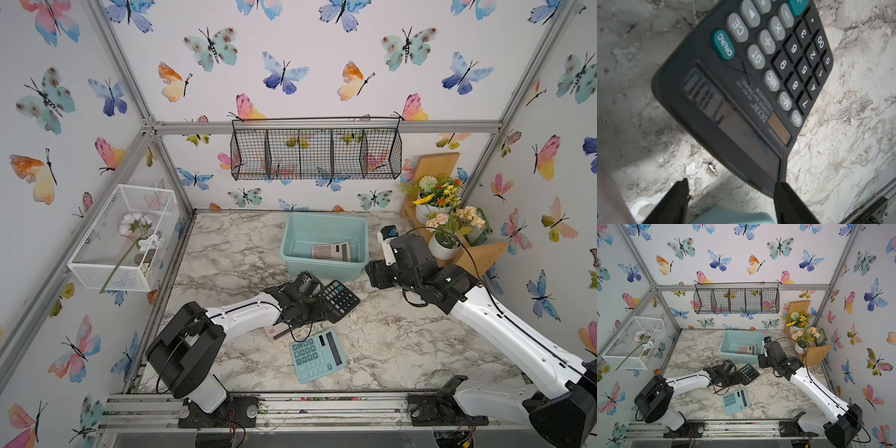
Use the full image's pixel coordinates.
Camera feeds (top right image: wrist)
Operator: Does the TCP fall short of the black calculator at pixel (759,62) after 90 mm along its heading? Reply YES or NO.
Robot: NO
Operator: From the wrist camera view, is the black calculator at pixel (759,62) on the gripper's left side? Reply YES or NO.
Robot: NO
